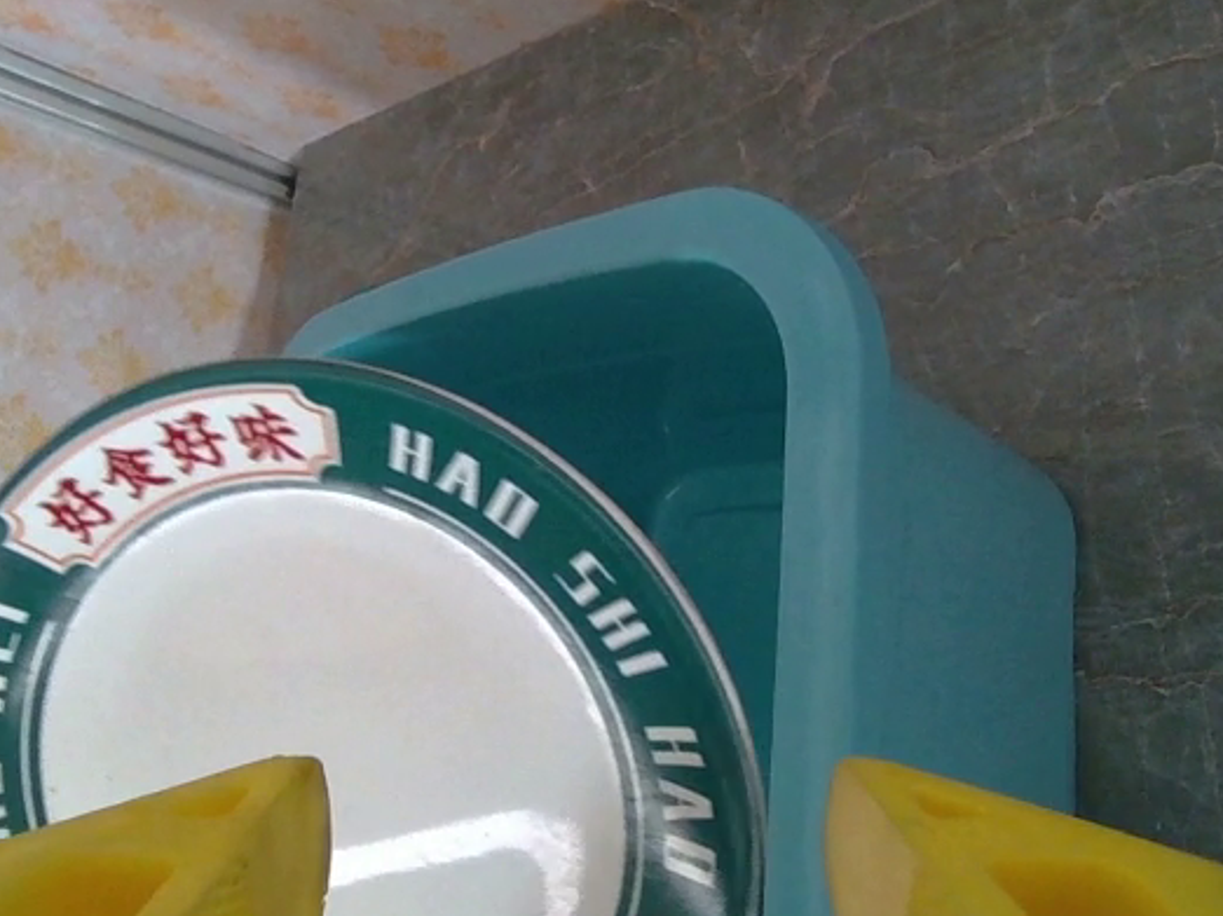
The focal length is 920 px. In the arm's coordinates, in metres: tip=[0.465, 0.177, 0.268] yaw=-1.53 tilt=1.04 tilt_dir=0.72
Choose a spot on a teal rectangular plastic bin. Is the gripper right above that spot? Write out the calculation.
Teal rectangular plastic bin: pixel (872, 558)
Going straight down, the gripper lands at: (1214, 748)
Error right in the picture ~ -0.003 m
Error up in the picture ~ 0.033 m
Picture right, in the arm's axes = (cos(yaw), sin(yaw)) = (cos(-1.53), sin(-1.53)) = (0.041, -0.999)
Picture up, in the arm's axes = (-sin(yaw), cos(yaw)) = (0.999, 0.041)
Move = error right * picture right + error up * picture up = -0.003 * (0.041, -0.999) + 0.033 * (0.999, 0.041) = (0.033, 0.004) m
New position = tip + move = (0.465, 0.177) + (0.033, 0.004) = (0.498, 0.181) m
Length of the move = sqrt(0.033**2 + 0.004**2) = 0.033 m
Lined up (within 0.02 m)? 0.033 >= 0.02, so no
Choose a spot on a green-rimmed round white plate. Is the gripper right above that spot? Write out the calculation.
Green-rimmed round white plate: pixel (256, 558)
Going straight down, the gripper lands at: (1214, 748)
Error right in the picture ~ -0.103 m
Error up in the picture ~ 0.038 m
Picture right, in the arm's axes = (cos(yaw), sin(yaw)) = (cos(-1.53), sin(-1.53)) = (0.041, -0.999)
Picture up, in the arm's axes = (-sin(yaw), cos(yaw)) = (0.999, 0.041)
Move = error right * picture right + error up * picture up = -0.103 * (0.041, -0.999) + 0.038 * (0.999, 0.041) = (0.034, 0.104) m
New position = tip + move = (0.465, 0.177) + (0.034, 0.104) = (0.499, 0.281) m
Length of the move = sqrt(0.034**2 + 0.104**2) = 0.109 m
Lined up (within 0.02 m)? 0.109 >= 0.02, so no
